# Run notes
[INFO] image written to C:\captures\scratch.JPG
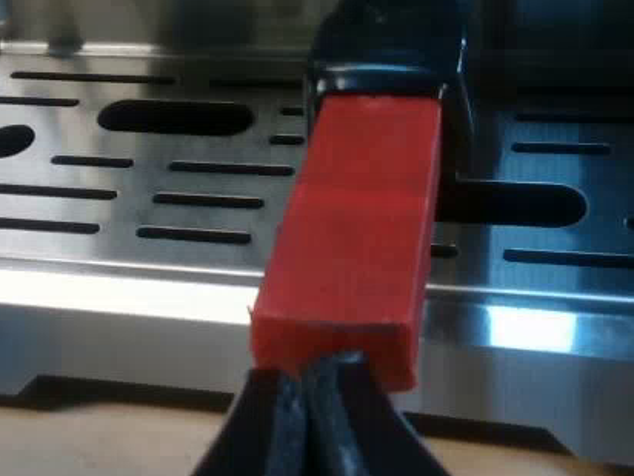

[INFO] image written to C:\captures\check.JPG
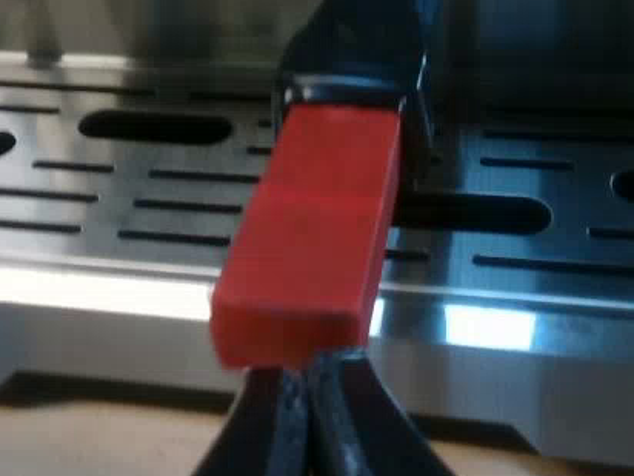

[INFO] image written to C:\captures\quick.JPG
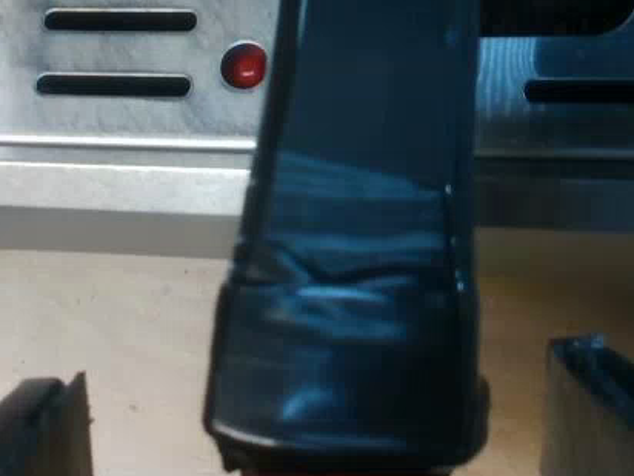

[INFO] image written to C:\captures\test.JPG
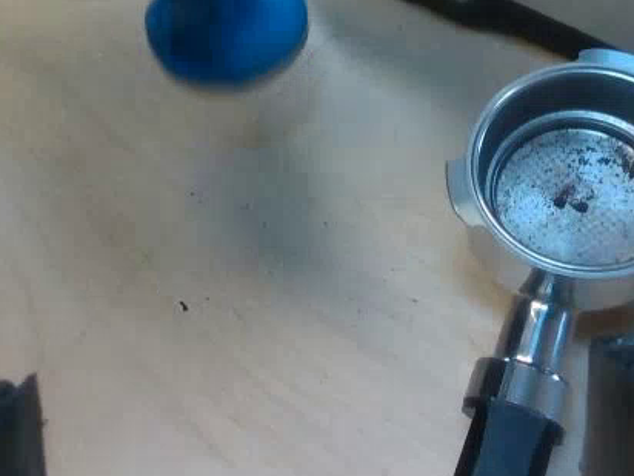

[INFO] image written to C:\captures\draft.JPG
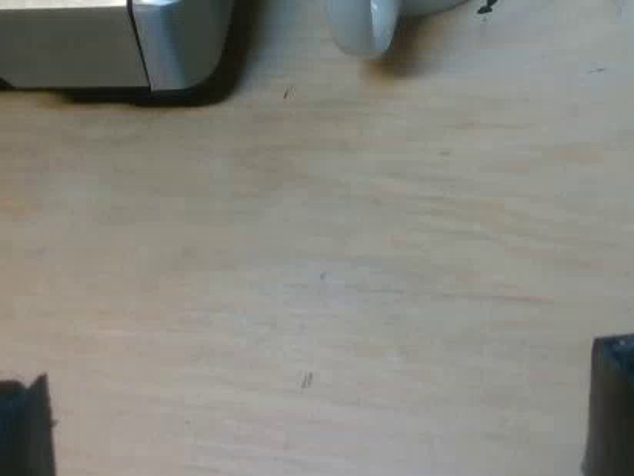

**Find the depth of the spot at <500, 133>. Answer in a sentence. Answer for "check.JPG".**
The camera is 32.0 centimeters from the spot at <500, 133>.

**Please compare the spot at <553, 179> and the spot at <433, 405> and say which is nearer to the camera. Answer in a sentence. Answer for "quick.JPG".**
The spot at <433, 405> is closest.

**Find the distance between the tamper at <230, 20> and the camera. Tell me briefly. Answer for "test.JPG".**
Looks like 27.2 centimeters.

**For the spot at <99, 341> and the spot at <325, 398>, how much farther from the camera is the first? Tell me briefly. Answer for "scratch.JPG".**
About 17.7 centimeters further away.

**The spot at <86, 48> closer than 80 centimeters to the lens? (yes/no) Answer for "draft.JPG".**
yes

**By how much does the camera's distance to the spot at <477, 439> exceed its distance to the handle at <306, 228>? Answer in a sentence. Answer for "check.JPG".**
The spot at <477, 439> is 16.0 centimeters farther back.

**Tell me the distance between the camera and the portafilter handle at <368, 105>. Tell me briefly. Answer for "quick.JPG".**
9.5 centimeters or so.

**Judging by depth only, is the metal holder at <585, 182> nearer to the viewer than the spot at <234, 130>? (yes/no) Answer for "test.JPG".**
yes

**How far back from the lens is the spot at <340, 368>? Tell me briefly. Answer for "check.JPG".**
Looks like 10.5 centimeters.

